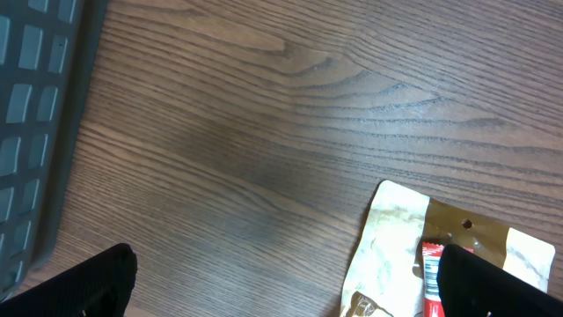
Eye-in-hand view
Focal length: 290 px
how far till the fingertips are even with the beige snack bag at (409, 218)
around 12.4cm

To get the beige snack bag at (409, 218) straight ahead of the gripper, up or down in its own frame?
down

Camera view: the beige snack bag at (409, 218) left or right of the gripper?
right

